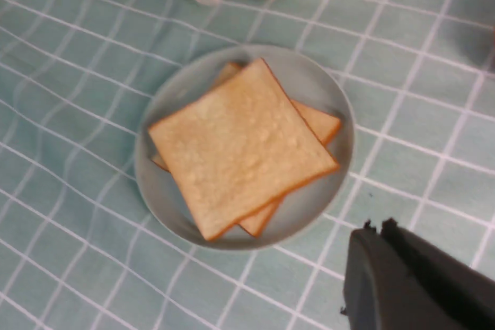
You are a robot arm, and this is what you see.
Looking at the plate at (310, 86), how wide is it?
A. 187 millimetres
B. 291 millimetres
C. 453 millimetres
A. 187 millimetres

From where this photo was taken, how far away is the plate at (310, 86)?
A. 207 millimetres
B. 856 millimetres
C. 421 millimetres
C. 421 millimetres

